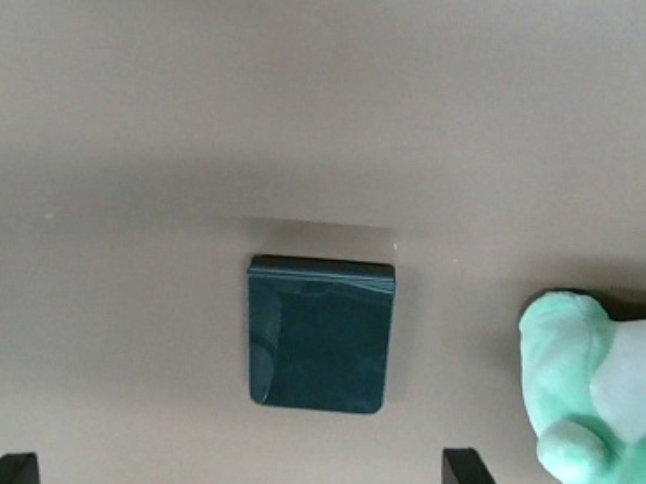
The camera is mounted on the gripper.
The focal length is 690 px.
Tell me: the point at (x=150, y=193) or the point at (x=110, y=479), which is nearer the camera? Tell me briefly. Going with the point at (x=150, y=193).
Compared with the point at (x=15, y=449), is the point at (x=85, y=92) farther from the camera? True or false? false
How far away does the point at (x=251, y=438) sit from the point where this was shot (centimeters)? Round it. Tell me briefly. Roughly 39 cm.
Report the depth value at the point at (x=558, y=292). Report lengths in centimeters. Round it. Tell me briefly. The depth is 33 cm.
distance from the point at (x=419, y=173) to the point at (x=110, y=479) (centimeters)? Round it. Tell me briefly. About 27 cm.
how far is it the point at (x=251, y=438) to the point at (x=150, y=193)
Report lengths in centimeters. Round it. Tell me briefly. My estimate is 16 cm.
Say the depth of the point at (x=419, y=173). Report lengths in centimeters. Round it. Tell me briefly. About 31 cm.
